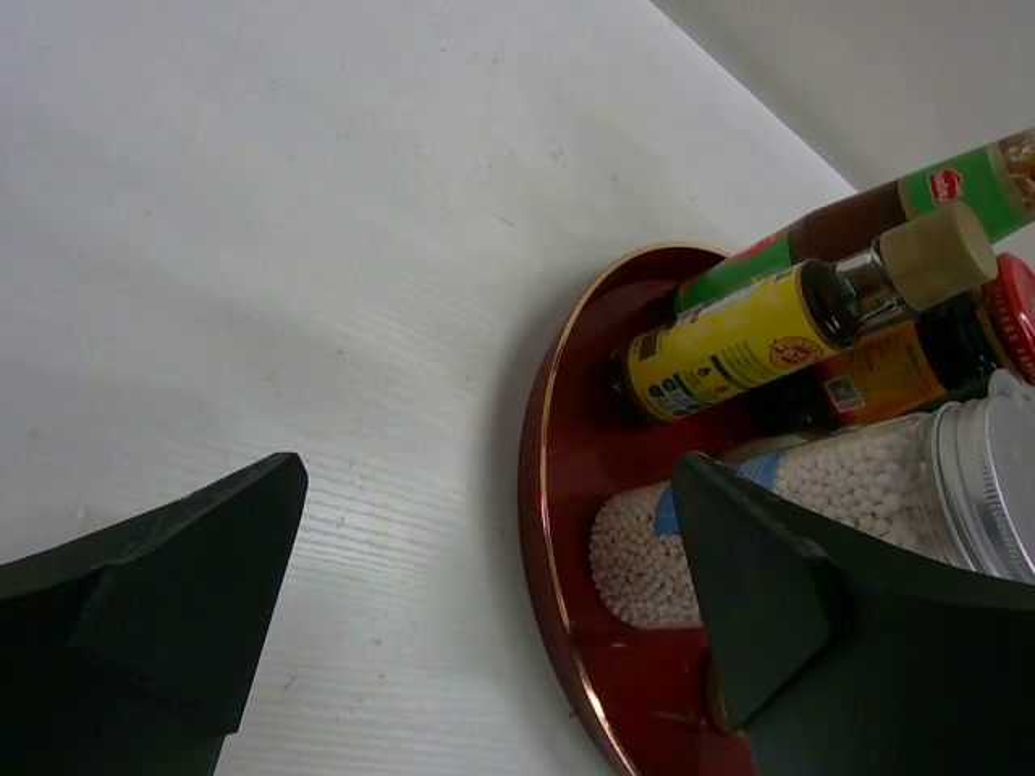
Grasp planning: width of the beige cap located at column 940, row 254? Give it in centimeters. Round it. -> 3
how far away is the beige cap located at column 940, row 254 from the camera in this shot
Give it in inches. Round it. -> 8
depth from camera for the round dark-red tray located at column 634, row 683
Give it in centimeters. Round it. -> 26
